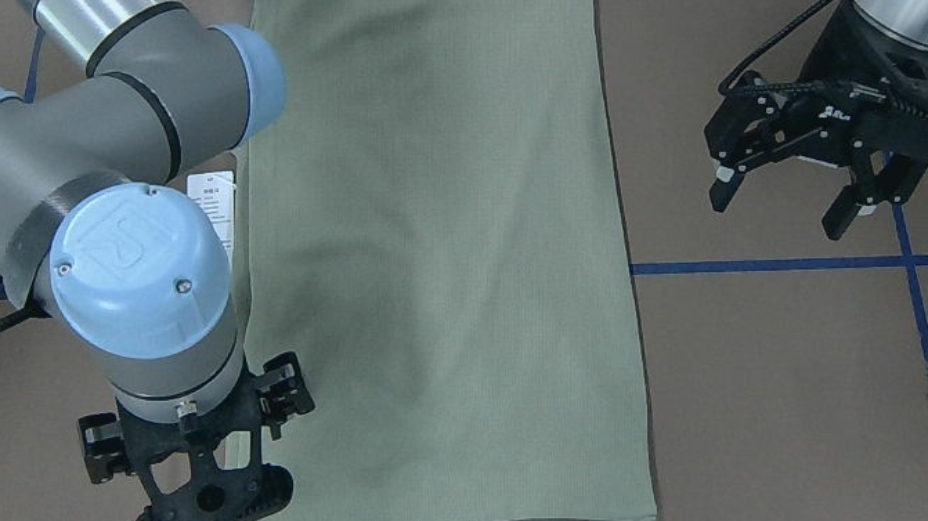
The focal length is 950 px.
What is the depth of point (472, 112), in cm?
88.9
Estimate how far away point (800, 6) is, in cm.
96.6
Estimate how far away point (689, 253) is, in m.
0.850
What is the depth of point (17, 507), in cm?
74.2
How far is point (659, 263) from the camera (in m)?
0.845
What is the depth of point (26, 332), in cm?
79.8
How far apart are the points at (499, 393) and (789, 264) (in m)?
0.282
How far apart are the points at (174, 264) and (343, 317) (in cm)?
37.3
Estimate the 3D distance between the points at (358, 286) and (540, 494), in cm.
22.8
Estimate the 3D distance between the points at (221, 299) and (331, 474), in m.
0.320
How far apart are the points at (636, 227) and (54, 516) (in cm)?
52.6
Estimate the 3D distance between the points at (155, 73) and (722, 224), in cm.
51.2
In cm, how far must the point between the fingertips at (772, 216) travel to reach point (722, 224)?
17.6
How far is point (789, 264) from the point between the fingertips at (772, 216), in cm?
17.7
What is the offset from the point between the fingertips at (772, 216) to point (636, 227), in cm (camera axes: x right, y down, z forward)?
-7.9, 2.2, 17.0
